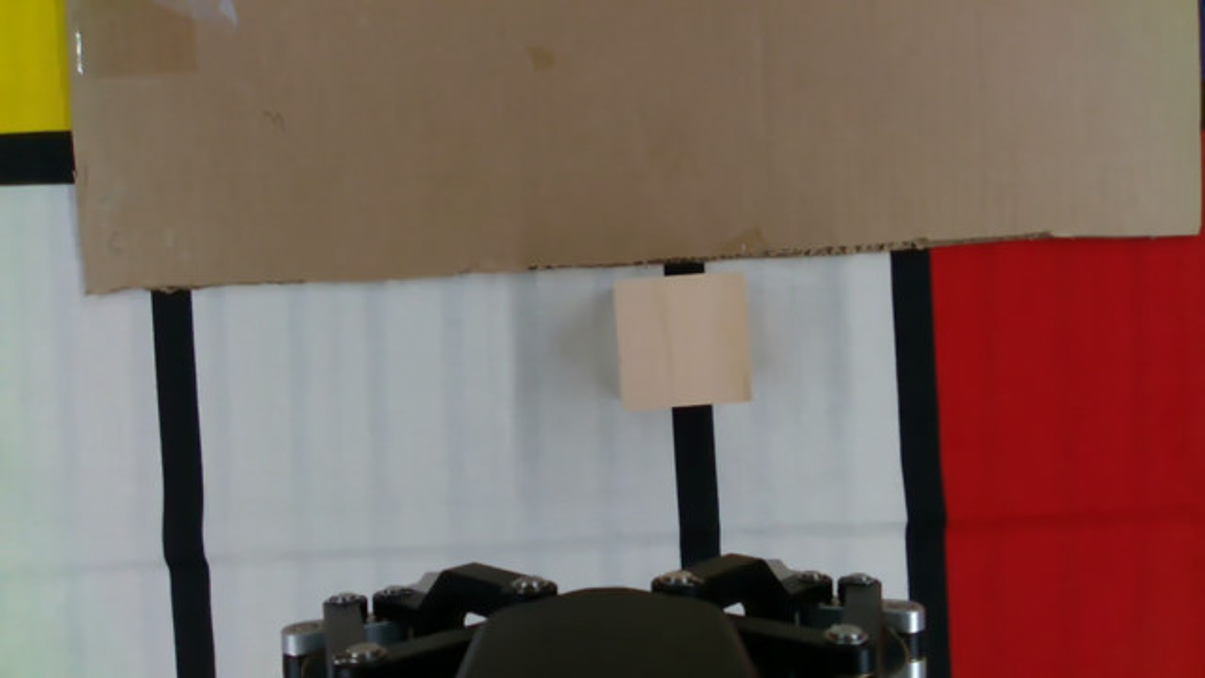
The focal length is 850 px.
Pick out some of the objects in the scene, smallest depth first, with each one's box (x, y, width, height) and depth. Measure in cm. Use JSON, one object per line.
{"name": "wooden block", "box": [616, 273, 135, 138], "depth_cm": 39.1}
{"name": "brown cardboard sheet", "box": [72, 0, 1129, 292], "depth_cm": 43.5}

